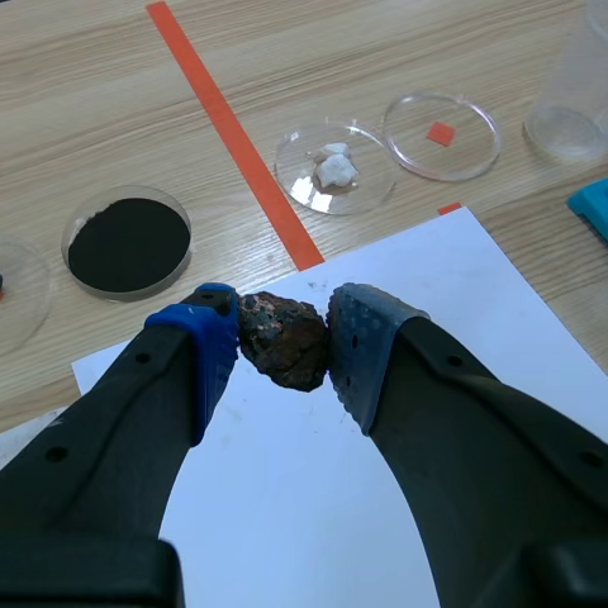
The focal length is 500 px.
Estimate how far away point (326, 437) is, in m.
0.28
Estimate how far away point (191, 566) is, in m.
0.25
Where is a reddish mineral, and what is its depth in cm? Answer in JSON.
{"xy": [286, 346], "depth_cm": 15.0}
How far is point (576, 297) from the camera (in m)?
0.33
